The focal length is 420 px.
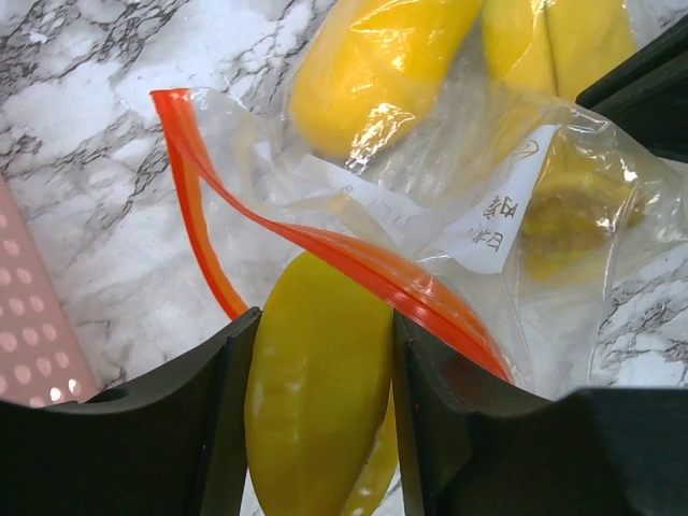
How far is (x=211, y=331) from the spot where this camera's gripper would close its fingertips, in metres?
0.111

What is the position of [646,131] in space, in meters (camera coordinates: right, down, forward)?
(0.116, -0.051, 0.161)

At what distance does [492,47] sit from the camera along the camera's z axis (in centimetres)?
22.3

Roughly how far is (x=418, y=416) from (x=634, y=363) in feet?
0.785

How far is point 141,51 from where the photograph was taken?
0.760 feet

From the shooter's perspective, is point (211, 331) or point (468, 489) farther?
point (211, 331)

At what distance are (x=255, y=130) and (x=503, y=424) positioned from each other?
22.5 centimetres

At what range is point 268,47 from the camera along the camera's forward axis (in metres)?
0.239

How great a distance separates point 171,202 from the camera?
0.232 metres

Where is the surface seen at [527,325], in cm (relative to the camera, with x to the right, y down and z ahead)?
(10.5, 3.6, 24.6)

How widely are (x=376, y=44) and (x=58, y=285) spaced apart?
0.205 metres

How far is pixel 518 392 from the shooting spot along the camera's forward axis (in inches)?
2.91

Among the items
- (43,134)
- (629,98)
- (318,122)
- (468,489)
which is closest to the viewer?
(468,489)

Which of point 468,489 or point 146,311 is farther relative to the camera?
point 146,311

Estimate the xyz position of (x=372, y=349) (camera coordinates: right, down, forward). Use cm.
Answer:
(0.7, 2.5, 12.3)

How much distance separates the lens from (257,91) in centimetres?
23.8

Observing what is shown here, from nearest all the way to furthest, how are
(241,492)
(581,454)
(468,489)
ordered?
(581,454)
(468,489)
(241,492)

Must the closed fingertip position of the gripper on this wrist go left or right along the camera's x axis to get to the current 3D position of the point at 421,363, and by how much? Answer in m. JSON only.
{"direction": "right", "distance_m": 0.023}

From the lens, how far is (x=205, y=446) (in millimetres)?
80

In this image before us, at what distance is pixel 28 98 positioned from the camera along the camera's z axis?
225 millimetres

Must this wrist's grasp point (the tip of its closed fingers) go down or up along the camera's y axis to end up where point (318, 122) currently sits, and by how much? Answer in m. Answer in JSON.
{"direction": "up", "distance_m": 0.085}

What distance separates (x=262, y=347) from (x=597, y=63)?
207 mm

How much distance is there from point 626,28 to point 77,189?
0.953 ft

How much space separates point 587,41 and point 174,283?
245 mm

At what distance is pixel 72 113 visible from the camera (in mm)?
227

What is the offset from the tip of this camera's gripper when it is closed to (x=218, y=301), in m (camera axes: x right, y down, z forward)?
(-0.064, 0.002, 0.084)
